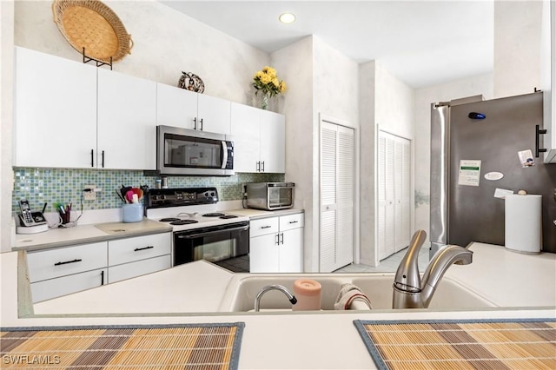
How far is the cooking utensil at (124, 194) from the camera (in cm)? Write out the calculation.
Edges: (129, 185), (123, 200)
True size ≈ 14.3 cm
Size in the image = √((129 - 123)² + (200 - 185)²) = 16 px
Focal length ≈ 270 px
Depth = focal length · true size / size in the image = 270 · 14.3 / 16 = 241.3 cm
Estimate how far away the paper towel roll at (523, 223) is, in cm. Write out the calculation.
Edges: (523, 194), (523, 252)
True size ≈ 30.3 cm
Size in the image = 252 - 194 = 58 px
Depth = focal length · true size / size in the image = 270 · 30.3 / 58 = 141.1 cm
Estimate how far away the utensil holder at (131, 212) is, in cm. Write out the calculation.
Edges: (121, 212), (143, 212)
True size ≈ 18.8 cm
Size in the image = 143 - 121 = 22 px
Depth = focal length · true size / size in the image = 270 · 18.8 / 22 = 230.7 cm
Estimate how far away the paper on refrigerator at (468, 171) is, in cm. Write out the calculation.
Edges: (469, 159), (469, 186)
True size ≈ 16.9 cm
Size in the image = 186 - 159 = 27 px
Depth = focal length · true size / size in the image = 270 · 16.9 / 27 = 169.0 cm
